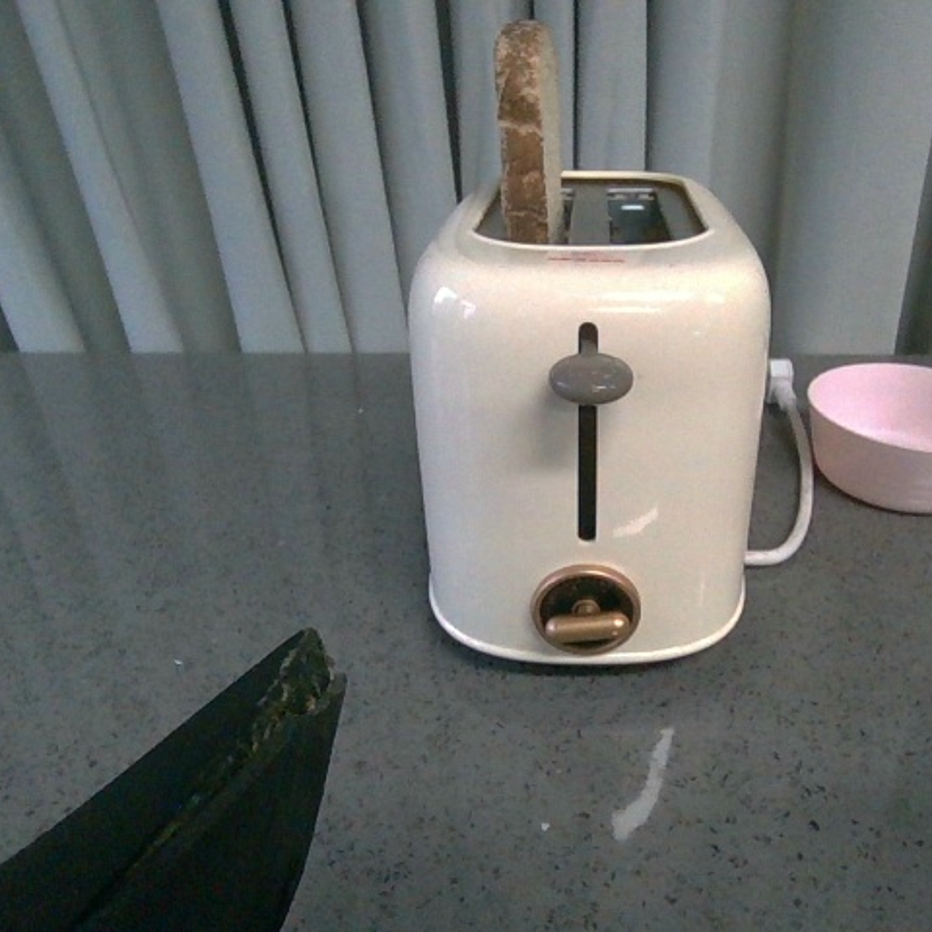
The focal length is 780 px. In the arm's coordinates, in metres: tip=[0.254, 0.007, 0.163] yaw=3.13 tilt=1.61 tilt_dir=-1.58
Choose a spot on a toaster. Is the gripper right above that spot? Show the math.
Toaster: at (593, 428)
Where the gripper would land: below the picture
Offset right in the picture ≈ -0.001 m
Offset up in the picture ≈ 0.135 m
Picture right, in the arm's axes = (cos(yaw), sin(yaw)) = (cos(3.13), sin(3.13)) = (-1.000, 0.012)
Picture up, in the arm's axes = (-sin(yaw), cos(yaw)) = (-0.012, -1.000)
Move = offset right × picture right + offset up × picture up = -0.001 × (-1.000, 0.012) + 0.135 × (-0.012, -1.000) = (-0.001, -0.135) m
Target = tip + move = (0.254, 0.007) + (-0.001, -0.135) = (0.253, -0.128) m
Distance to move = √((-0.001)² + (-0.135)²) = 0.135 m
Lined up (within 0.02 m)? 0.135 ≥ 0.02, so no
